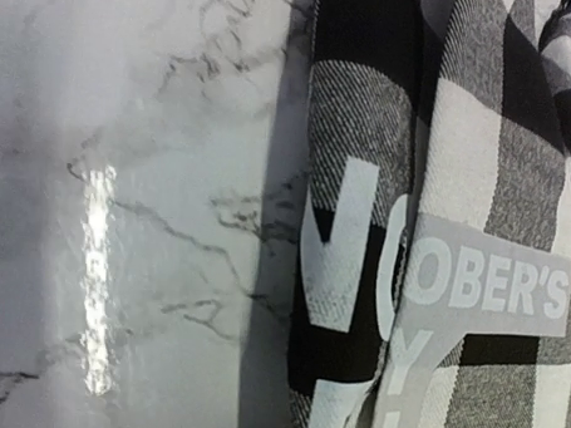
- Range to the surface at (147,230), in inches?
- Approx. 3in.
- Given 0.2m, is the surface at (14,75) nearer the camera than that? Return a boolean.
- True
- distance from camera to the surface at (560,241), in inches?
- Approx. 5in.
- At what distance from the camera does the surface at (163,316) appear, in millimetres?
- Approx. 83mm.
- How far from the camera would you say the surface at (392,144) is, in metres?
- Approx. 0.09m.
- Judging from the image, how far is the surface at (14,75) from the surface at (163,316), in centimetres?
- Approx. 6cm.
